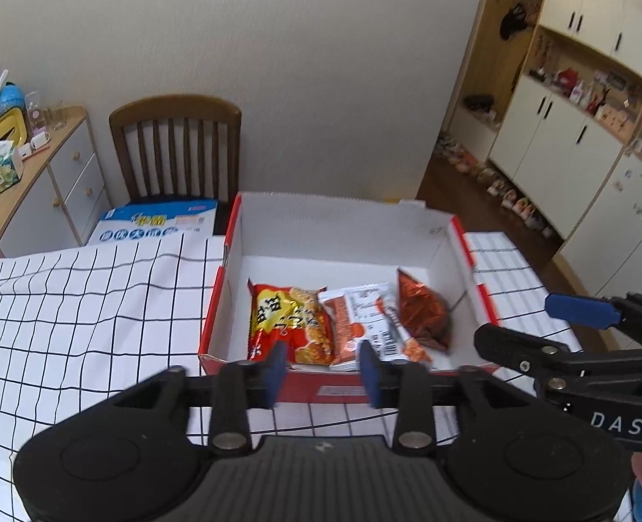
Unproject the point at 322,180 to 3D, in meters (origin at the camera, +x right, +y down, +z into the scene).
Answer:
(0.006, -0.316, 1.221)

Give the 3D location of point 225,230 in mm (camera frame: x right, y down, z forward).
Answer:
(-285, -93, 917)

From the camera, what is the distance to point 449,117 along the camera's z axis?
2.66 meters

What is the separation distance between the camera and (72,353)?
0.29 metres

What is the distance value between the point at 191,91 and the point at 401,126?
0.76 m

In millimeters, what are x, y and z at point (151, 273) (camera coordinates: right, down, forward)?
(-225, 15, 378)

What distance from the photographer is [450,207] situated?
2019mm

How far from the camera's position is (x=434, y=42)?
2.800ft

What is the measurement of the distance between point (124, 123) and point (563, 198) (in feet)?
7.88

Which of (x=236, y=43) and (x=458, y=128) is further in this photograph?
(x=458, y=128)

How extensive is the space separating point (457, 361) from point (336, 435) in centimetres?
16.6

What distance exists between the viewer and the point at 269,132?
101.4 centimetres

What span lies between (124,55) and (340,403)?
103.7 centimetres

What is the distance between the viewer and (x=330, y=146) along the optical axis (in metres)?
1.11

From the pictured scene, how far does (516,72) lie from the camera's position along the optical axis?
1788mm

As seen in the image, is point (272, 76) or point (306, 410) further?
point (272, 76)

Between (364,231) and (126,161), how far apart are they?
921 mm

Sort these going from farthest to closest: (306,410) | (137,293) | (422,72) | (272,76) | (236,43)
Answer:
(422,72), (272,76), (236,43), (137,293), (306,410)

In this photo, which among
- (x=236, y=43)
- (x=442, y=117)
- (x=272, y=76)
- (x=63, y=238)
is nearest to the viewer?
(x=63, y=238)

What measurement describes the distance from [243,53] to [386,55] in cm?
46.3

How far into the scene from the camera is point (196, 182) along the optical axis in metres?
1.01

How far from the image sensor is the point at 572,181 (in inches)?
60.57

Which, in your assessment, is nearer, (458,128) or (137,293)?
(137,293)
